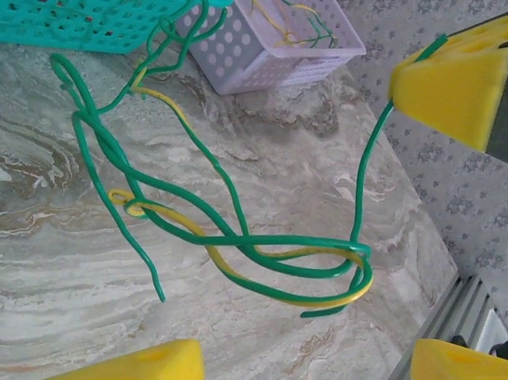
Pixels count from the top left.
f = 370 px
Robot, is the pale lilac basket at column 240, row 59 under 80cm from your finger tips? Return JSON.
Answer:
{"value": true}
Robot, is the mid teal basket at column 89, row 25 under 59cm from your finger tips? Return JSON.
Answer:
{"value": true}
